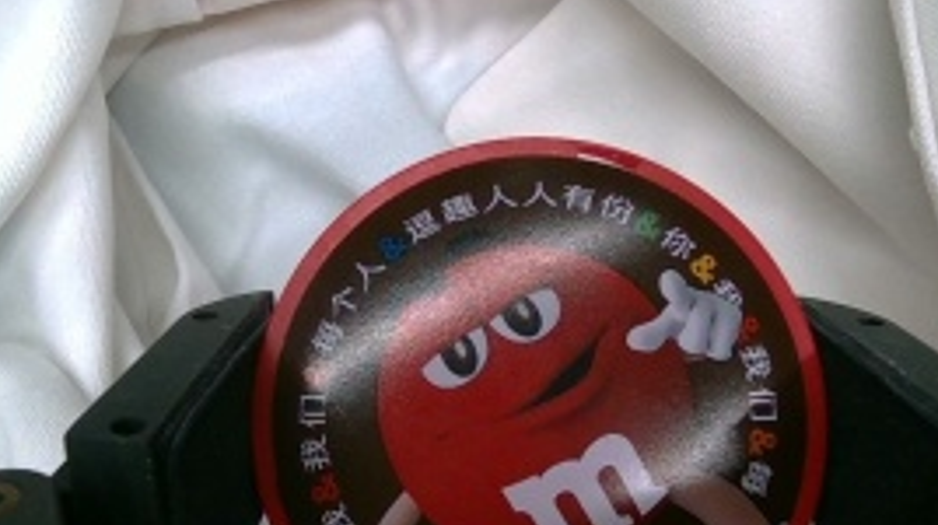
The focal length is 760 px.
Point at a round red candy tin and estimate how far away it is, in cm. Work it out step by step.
Location: (537, 400)
Endpoints: (257, 425), (824, 425)
Size in the image = 824 - 257 = 567 px
Actual size ≈ 6.1 cm
Distance = focal length · actual size / size in the image = 760 · 6.1 / 567 = 8.2 cm
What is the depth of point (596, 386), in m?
0.08
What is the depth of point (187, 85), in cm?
19.7
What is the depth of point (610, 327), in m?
0.08
